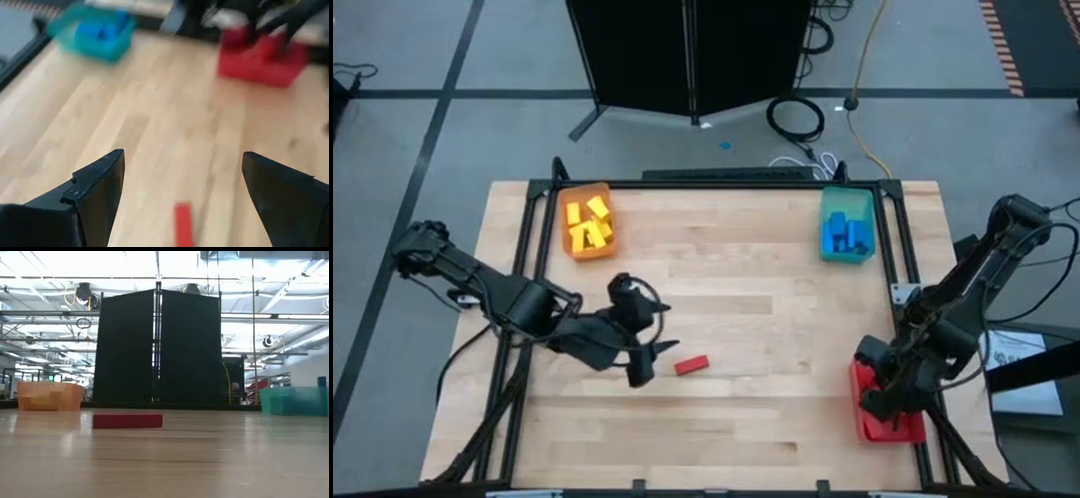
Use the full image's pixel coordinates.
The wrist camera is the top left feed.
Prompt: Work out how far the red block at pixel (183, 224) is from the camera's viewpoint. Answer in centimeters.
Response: Roughly 35.1 centimeters.

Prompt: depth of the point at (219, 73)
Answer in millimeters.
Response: Roughly 539 millimeters.

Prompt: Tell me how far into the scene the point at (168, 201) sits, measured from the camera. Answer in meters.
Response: Roughly 0.372 meters.

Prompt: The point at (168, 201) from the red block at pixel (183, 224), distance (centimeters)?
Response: Roughly 4.3 centimeters.

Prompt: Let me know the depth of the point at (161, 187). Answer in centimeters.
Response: Roughly 38.6 centimeters.

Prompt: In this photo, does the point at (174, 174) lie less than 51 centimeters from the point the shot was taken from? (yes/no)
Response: Yes.

